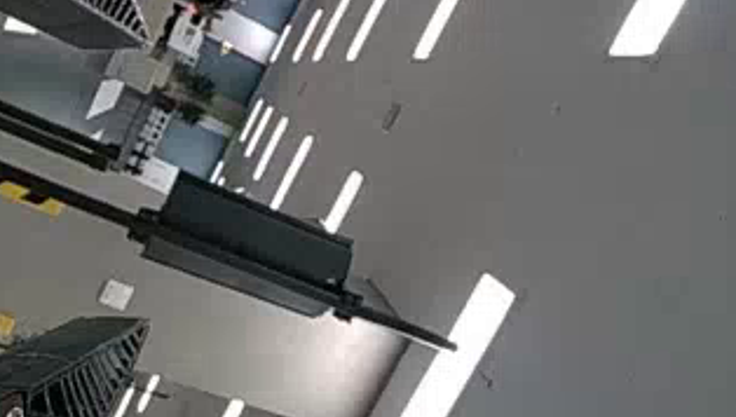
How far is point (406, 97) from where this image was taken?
4.301 metres

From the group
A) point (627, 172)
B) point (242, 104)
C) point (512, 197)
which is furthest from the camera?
point (242, 104)

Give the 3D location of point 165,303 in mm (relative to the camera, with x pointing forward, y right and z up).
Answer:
(2377, -970, -453)

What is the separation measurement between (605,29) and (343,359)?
84.09 inches

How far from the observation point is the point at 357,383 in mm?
2831

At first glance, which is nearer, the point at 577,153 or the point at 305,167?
the point at 577,153

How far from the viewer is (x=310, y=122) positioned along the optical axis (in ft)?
22.465

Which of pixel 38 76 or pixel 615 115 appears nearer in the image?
pixel 615 115

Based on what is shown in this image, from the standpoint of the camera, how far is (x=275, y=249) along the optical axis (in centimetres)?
177.8

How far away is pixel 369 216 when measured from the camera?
3.996m

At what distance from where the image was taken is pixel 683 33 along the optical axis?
6.821 feet

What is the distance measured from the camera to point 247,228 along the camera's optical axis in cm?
174.4

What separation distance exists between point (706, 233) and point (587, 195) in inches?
21.06

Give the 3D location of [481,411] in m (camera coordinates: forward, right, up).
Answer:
(2.218, 0.473, -0.853)

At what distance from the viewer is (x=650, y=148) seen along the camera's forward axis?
2.009 meters

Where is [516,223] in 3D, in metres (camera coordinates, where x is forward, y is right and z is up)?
(2.503, 0.708, -0.070)

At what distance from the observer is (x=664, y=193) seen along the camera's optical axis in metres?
1.881

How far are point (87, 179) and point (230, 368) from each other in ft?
3.836

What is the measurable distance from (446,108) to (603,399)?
88.95 inches

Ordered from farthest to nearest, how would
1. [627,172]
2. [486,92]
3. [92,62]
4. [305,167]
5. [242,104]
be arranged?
[242,104], [305,167], [92,62], [486,92], [627,172]

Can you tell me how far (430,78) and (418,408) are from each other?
99.32 inches

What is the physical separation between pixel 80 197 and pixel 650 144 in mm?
2040
